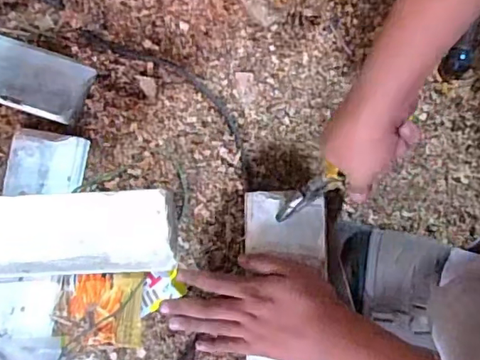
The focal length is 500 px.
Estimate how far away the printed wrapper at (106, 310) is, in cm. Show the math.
Edges: (56, 318), (141, 318)
True size ≈ 9.7 cm
Size in the image = 141 - 56 = 85 px
Depth = focal length × true size / size in the image = 500 × 9.7 / 85 = 57.1 cm
